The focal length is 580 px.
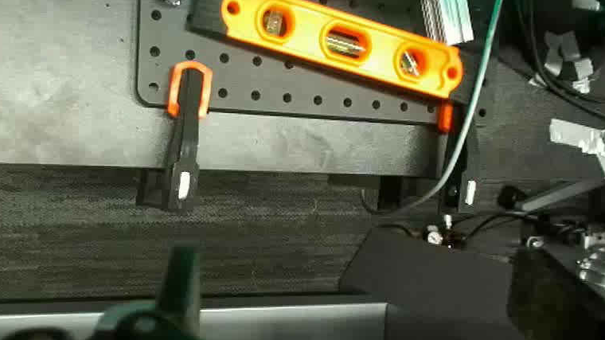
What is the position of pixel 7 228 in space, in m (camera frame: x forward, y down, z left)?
(1.330, 0.140, 0.703)

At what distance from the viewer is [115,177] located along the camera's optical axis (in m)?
1.418

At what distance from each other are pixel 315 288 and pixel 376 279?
7.48 inches

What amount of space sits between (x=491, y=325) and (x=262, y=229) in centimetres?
65.1

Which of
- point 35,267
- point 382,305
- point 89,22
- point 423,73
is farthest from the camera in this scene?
point 382,305

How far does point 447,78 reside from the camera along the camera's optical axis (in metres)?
0.485

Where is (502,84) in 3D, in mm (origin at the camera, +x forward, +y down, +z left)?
(552, -78, -180)

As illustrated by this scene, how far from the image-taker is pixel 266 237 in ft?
5.197

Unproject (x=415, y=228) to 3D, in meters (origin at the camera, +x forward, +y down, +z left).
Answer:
(1.726, 0.170, -0.325)

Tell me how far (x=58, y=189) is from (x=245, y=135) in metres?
1.061

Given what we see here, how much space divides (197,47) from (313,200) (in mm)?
1209

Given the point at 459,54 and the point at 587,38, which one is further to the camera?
the point at 587,38

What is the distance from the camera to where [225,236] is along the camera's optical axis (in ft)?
5.046

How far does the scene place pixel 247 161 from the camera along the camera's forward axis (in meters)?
0.464

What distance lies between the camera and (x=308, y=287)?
5.401ft

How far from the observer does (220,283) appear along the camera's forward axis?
5.068 ft

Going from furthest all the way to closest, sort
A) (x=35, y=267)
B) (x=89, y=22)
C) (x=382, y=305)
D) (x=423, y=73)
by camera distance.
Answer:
(x=382, y=305) → (x=35, y=267) → (x=423, y=73) → (x=89, y=22)

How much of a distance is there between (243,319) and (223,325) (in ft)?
0.161

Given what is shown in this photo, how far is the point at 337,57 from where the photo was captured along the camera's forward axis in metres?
0.452

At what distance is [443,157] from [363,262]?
3.768ft

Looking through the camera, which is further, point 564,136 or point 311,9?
point 564,136

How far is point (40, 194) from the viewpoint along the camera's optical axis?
53.27 inches

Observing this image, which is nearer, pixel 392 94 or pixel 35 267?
pixel 392 94
